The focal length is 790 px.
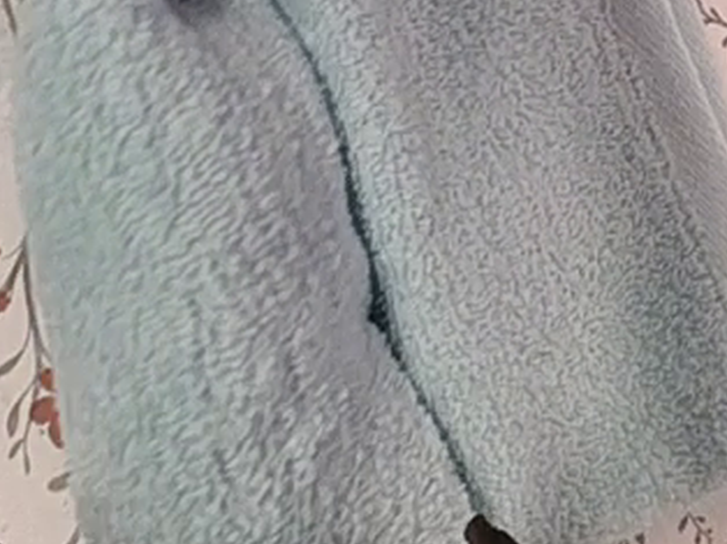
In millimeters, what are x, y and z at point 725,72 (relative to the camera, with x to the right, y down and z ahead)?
(91, -46, 177)

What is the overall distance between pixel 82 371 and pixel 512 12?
0.106 meters

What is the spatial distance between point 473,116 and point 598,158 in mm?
28

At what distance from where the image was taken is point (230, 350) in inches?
3.97

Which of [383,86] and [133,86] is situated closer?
[133,86]

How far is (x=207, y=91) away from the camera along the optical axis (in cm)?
10.6

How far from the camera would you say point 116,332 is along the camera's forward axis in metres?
0.100

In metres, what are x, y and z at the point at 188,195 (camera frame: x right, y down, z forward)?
(-0.023, -0.010, 0.102)

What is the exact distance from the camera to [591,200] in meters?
0.149

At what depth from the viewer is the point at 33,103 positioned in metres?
0.103

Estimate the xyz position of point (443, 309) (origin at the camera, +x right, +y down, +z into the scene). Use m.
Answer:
(0.013, 0.006, 0.133)

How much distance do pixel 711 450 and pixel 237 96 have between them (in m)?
0.114

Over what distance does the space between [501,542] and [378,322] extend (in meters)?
0.047

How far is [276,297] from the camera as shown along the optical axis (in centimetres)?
10.5

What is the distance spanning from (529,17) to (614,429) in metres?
0.081

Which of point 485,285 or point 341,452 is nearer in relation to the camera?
point 341,452

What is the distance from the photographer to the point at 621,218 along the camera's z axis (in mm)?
150

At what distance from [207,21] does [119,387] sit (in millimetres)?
57

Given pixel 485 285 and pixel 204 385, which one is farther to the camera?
pixel 485 285

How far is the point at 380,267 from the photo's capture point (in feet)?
0.429

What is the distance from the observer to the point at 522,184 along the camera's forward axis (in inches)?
5.68
